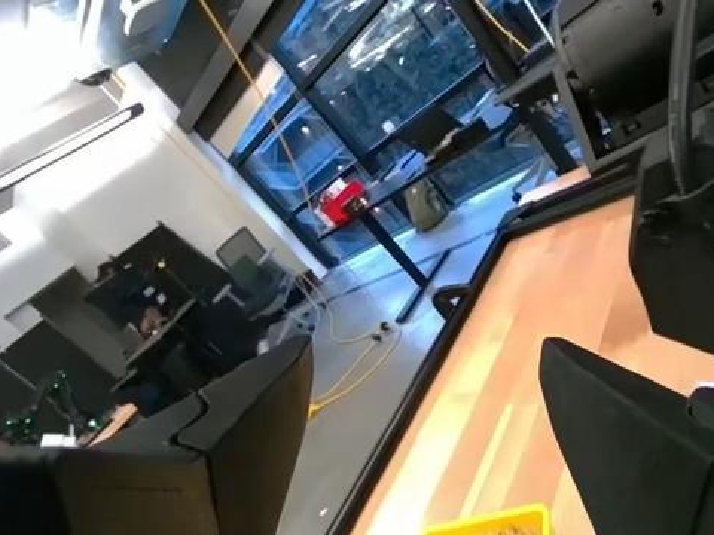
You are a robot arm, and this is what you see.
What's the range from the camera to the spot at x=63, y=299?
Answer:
397.1 cm
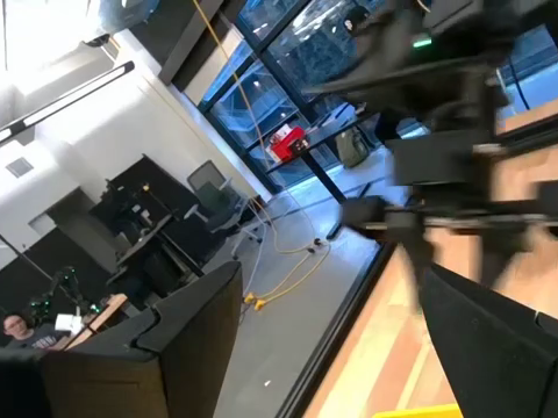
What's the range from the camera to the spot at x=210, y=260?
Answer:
481.6 cm
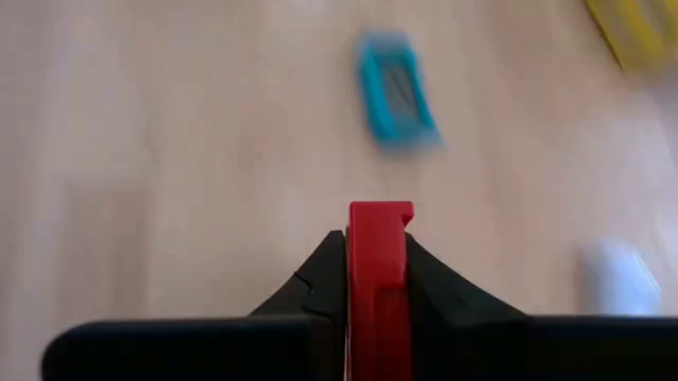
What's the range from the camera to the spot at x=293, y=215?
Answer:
17.1 cm
